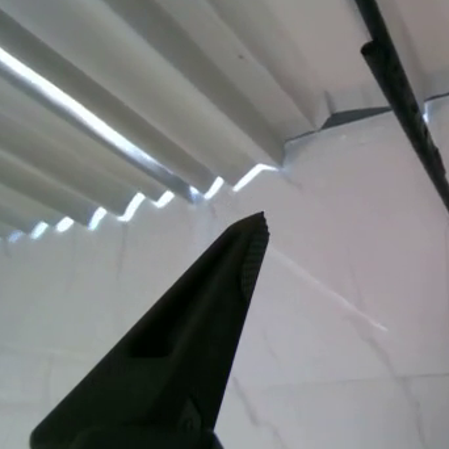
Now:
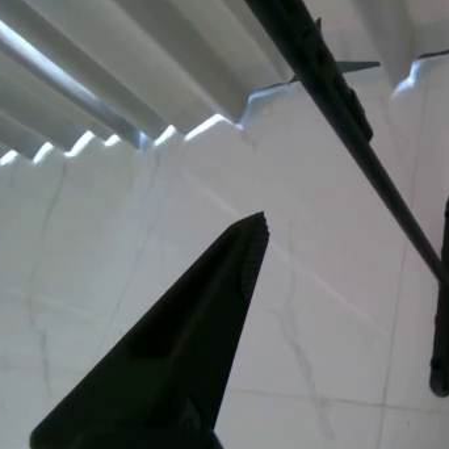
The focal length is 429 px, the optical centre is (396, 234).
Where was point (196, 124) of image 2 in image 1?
[241, 174]
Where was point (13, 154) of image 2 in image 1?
[69, 221]
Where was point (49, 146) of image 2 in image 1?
[102, 211]
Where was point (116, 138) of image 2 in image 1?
[170, 196]
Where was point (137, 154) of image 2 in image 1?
[191, 208]
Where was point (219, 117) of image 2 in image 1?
[262, 166]
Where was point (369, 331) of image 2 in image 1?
[431, 320]
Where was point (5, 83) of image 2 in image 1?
[77, 159]
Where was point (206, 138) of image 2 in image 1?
[254, 186]
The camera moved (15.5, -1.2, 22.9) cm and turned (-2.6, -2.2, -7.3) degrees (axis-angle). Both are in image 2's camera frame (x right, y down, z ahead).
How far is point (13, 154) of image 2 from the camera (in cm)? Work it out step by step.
Same point in image 1: (69, 221)
Lens distortion: too large to triangulate
Depth ~ 153.8 cm
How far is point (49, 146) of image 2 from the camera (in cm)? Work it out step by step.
Same point in image 1: (102, 211)
Lens distortion: too large to triangulate
Depth ~ 148.6 cm
